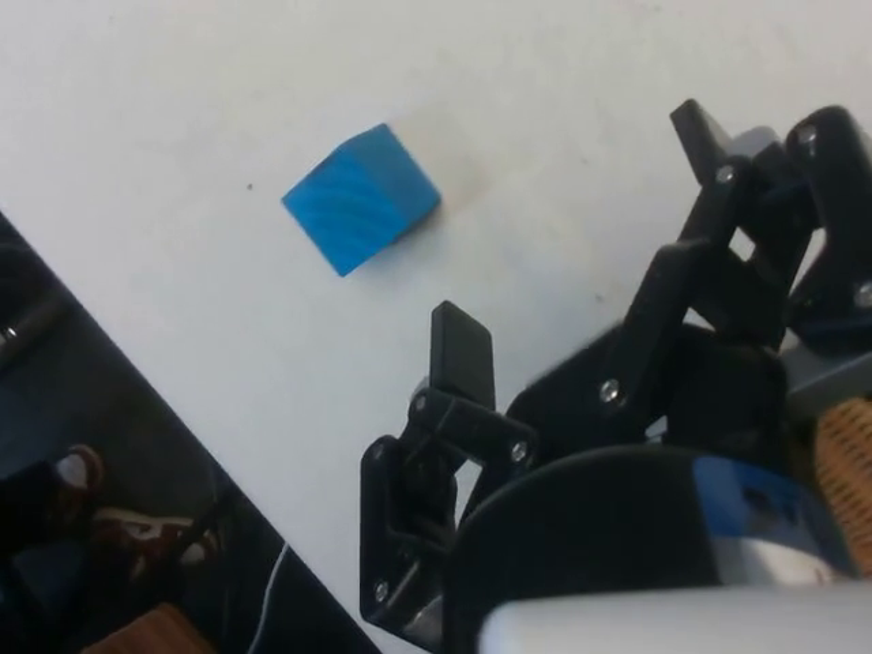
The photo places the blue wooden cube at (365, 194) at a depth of 39 cm.
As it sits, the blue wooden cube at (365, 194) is 5 cm tall.
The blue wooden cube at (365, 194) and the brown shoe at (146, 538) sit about 160 cm from each other.
